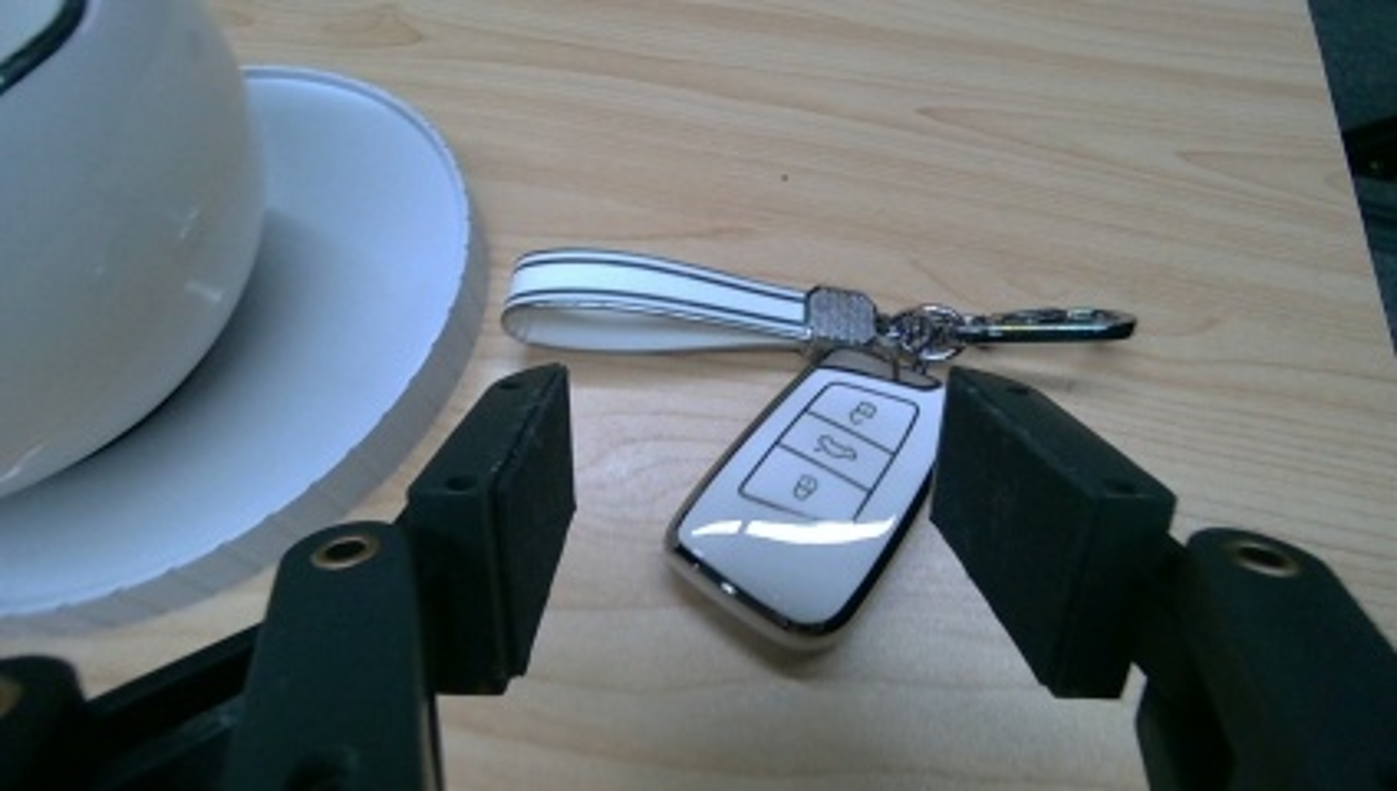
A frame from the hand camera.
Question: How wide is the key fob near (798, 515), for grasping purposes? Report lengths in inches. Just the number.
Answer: 1.5

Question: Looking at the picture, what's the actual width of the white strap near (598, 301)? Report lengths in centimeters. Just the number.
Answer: 2.2

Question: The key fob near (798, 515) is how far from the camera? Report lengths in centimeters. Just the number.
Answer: 13.9

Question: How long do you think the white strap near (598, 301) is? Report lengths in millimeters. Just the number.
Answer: 70

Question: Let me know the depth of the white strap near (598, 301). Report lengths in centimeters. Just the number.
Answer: 16.4

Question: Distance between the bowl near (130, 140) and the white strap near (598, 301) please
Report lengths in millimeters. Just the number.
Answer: 86

